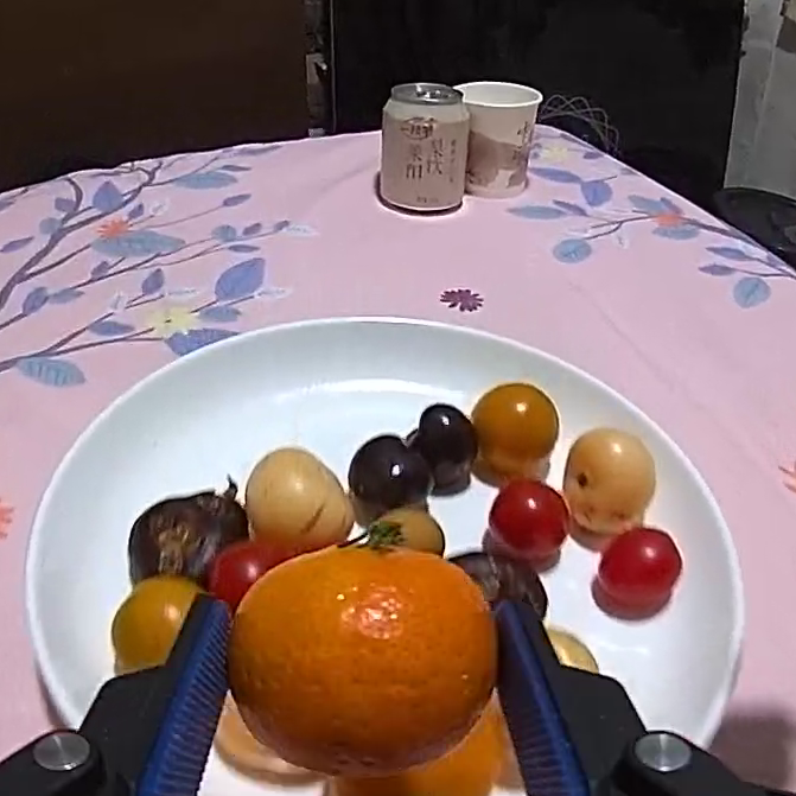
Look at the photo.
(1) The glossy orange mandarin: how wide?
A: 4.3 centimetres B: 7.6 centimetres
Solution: A
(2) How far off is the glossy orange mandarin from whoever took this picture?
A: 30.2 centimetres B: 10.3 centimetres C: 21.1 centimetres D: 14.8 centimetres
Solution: B
